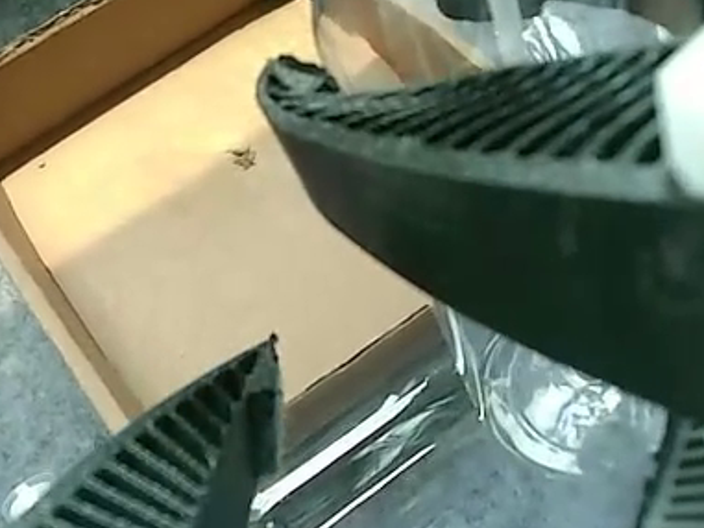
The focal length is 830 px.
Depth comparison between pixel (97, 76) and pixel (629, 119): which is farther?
pixel (97, 76)
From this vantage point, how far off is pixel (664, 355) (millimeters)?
65 mm
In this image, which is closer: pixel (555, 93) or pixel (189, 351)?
pixel (555, 93)
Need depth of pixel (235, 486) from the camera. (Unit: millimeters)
114 mm
